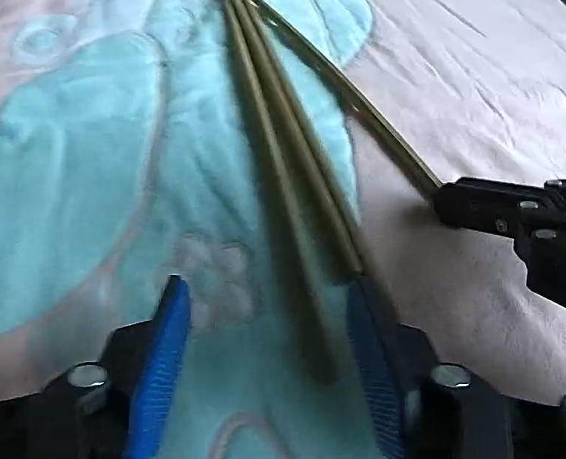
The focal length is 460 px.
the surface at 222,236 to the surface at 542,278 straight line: 4.6 inches
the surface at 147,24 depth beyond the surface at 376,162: 1.4 inches
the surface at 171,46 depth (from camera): 9.4 inches
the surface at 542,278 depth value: 5.0 inches
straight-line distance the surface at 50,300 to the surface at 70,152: 2.8 inches
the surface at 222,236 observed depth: 6.9 inches
